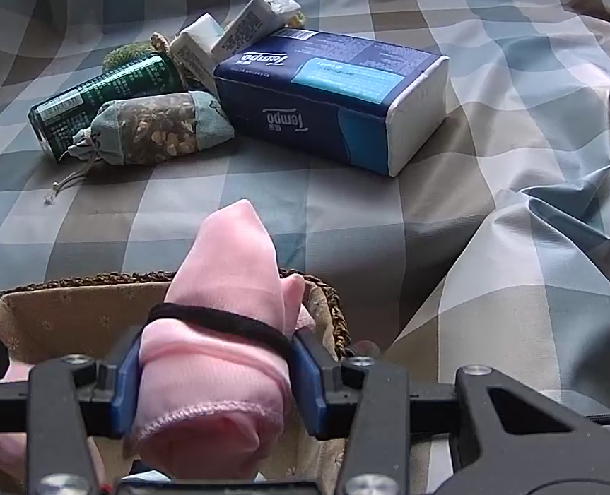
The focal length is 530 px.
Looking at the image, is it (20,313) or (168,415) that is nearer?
(168,415)

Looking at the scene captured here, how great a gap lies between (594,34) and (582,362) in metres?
0.428

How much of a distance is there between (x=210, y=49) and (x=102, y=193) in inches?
6.43

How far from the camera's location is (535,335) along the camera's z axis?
239mm

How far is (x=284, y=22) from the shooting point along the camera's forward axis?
1.414 feet

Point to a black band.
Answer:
(222, 320)

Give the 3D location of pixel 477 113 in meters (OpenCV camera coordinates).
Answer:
(0.139, -0.103, 0.396)

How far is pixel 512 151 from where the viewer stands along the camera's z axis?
364mm

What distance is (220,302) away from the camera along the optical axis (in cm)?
12.2

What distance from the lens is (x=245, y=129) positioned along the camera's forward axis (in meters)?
0.418

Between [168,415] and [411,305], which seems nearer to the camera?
[168,415]

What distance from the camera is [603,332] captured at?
0.238m

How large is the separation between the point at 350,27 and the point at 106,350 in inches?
17.22

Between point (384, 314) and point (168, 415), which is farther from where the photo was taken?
point (384, 314)

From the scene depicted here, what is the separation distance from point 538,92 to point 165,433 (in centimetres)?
42.5

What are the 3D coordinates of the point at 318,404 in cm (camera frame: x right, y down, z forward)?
(0.3, 2.9, 9.7)

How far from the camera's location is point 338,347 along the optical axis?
26.7 centimetres

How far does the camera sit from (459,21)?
550 mm
